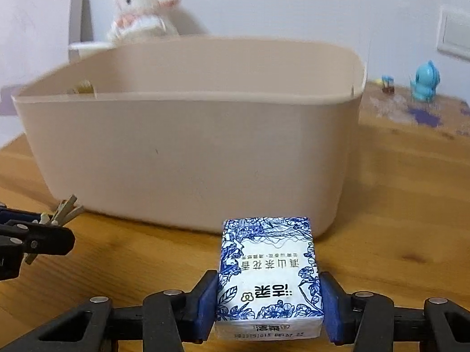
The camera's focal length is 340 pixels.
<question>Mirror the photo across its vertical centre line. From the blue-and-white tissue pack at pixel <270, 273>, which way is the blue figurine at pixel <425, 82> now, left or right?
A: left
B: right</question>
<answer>A</answer>
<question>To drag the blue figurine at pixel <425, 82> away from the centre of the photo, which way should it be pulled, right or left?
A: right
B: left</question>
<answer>A</answer>
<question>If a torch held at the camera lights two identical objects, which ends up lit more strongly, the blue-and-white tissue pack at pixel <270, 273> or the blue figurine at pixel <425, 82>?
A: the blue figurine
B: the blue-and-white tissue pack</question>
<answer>B</answer>
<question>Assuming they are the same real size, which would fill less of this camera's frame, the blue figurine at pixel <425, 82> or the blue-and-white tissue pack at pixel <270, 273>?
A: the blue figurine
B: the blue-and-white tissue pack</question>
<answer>A</answer>
